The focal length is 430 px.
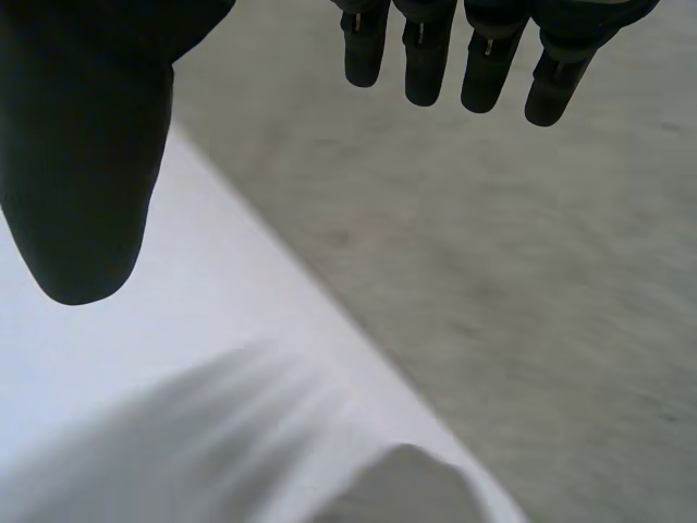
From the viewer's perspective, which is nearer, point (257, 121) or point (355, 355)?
point (355, 355)

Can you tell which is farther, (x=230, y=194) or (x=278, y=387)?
(x=230, y=194)

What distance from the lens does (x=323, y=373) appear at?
42.7 cm

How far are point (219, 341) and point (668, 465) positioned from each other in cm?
53.7

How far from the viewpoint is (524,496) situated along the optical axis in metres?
0.550

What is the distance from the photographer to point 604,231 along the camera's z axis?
513 mm

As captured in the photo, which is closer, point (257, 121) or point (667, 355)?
point (667, 355)

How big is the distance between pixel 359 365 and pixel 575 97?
416 millimetres

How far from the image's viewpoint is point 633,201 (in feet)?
1.650

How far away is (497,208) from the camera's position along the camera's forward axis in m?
0.549

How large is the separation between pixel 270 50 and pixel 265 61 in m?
0.018

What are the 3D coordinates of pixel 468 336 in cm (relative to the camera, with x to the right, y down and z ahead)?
(16.3, 10.3, 56.5)

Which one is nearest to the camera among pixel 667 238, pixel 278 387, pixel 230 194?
pixel 278 387

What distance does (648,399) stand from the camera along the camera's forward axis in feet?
1.656

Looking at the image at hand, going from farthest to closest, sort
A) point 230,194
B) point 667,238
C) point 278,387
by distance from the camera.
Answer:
point 230,194
point 667,238
point 278,387

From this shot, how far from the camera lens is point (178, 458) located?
23.4cm

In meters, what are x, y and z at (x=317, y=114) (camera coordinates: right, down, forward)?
(-0.039, -0.206, 0.618)

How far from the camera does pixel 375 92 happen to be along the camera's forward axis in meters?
0.591

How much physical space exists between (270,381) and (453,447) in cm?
31.2

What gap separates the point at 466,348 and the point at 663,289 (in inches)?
9.37

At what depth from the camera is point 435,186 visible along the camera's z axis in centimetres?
57.1

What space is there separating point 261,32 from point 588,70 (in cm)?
45.2

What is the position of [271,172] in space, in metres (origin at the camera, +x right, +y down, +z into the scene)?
(-0.109, -0.128, 0.643)
